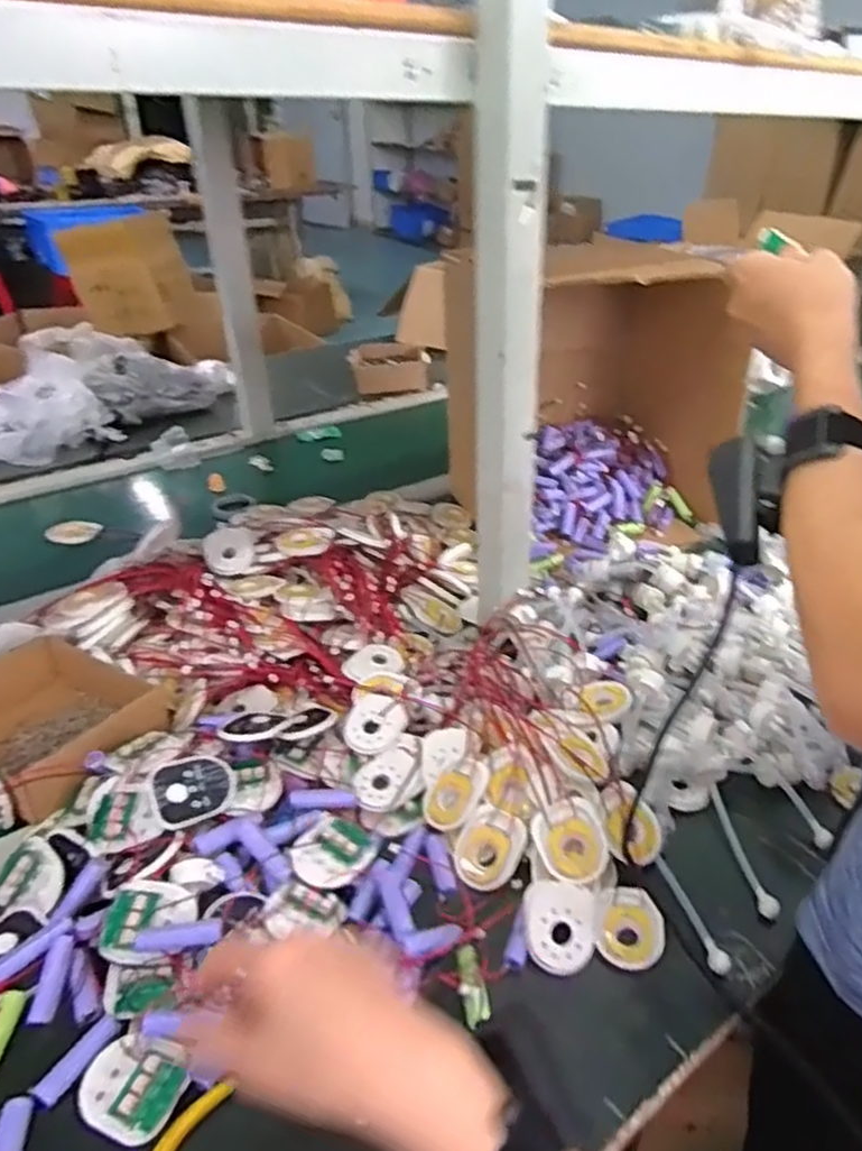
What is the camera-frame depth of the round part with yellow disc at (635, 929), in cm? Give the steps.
Edge pixels: (630, 886), (630, 972)
Real size across the line of sight ≈ 5.9 cm
Size in the image = 972 - 886 = 86 px
Focal length ≈ 760 px
Distance = focal length · real size / size in the image = 760 · 5.9 / 86 = 52.1 cm
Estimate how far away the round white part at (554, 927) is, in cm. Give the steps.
Edge pixels: (560, 881), (560, 977)
Real size across the line of sight ≈ 6.5 cm
Size in the image = 977 - 881 = 96 px
Distance = focal length · real size / size in the image = 760 · 6.5 / 96 = 51.5 cm
